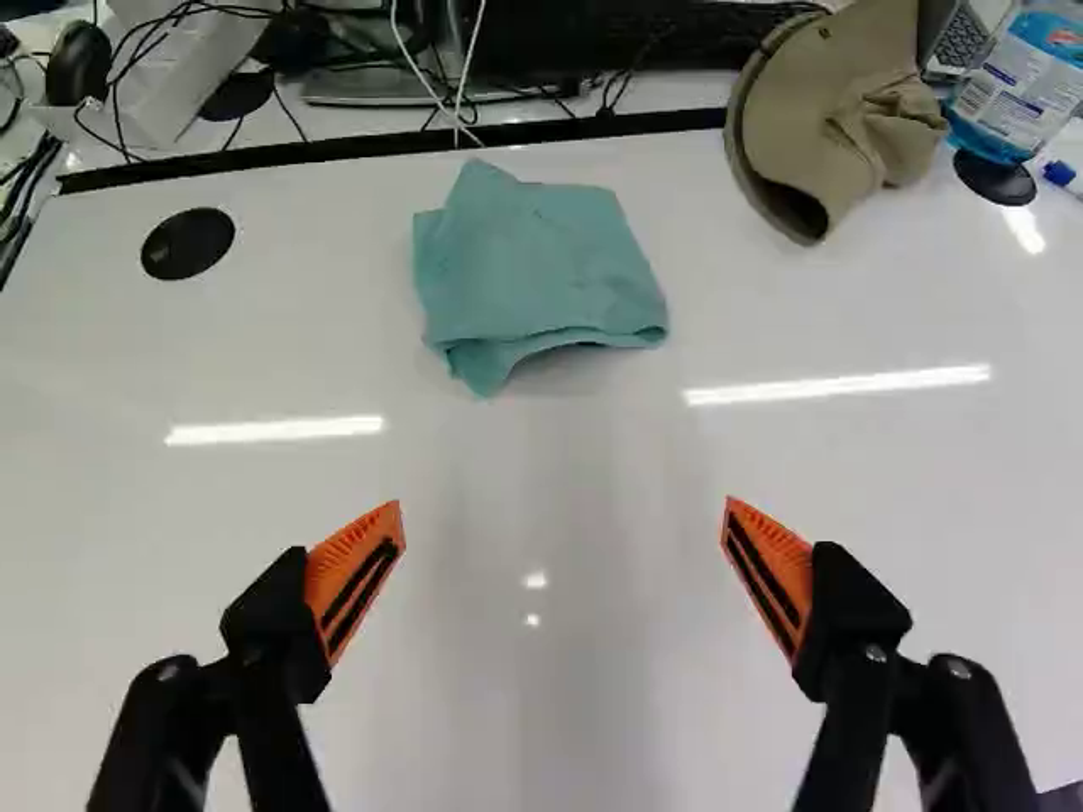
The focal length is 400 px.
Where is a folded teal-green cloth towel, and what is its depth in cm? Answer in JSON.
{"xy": [530, 271], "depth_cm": 31.4}
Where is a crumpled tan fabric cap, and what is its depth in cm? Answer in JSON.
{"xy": [819, 120], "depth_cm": 40.9}
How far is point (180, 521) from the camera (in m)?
0.284
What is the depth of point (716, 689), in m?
0.248
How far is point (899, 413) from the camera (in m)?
0.316
